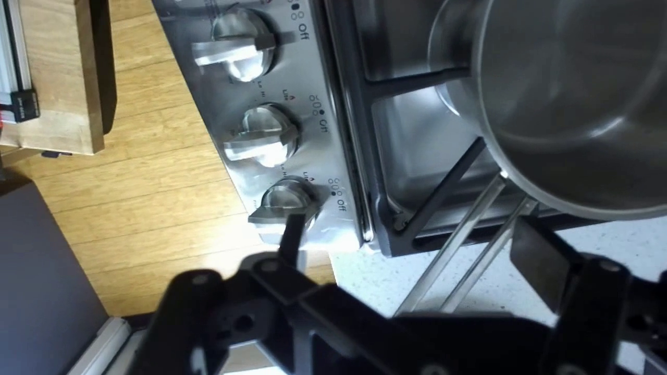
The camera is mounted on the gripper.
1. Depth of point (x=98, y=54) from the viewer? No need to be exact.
I'd estimate 54 cm.
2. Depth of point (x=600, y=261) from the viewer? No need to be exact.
I'd estimate 12 cm.
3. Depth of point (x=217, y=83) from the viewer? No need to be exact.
I'd estimate 32 cm.
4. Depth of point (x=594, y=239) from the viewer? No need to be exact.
I'd estimate 36 cm.
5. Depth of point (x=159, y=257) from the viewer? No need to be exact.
I'd estimate 154 cm.
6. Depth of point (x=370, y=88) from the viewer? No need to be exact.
I'd estimate 28 cm.
